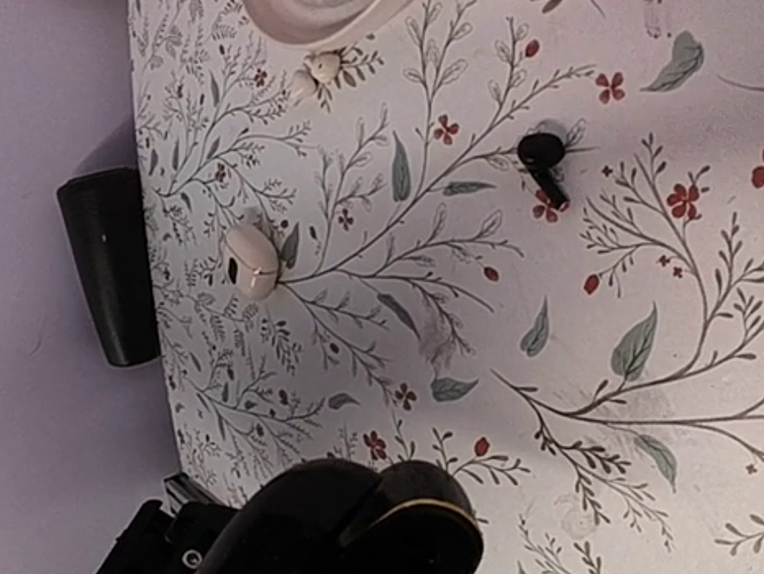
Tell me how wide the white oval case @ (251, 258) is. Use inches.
2 inches
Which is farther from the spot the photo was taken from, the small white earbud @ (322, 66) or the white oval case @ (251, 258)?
the white oval case
